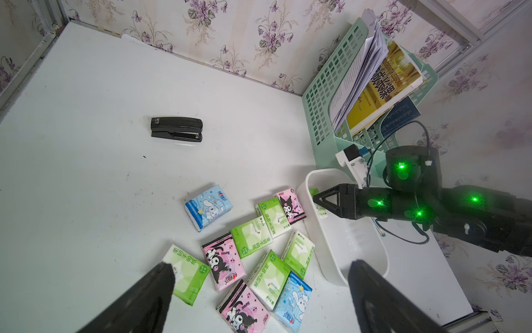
Is the light green pack at x=266, y=280 small enough across to fit a 11 centimeters opening? (Y/N)
Y
Would the black stapler go between two walls 2.4 centimeters apart? (Y/N)
N
How wide does the box at x=298, y=252 measure?
Somewhere near 5.8 centimeters.
Does the blue pack at x=211, y=204 measure less than 11 centimeters from side to side? (Y/N)
Y
